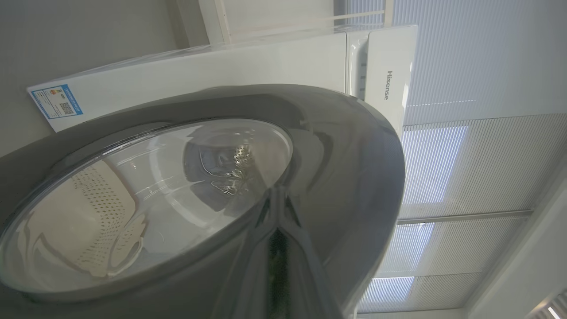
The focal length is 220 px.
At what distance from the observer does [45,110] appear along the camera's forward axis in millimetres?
469

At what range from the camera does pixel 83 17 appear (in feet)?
1.72

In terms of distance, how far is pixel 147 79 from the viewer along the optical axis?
0.41m

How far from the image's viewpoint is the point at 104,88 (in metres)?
0.43

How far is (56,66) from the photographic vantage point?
18.64 inches
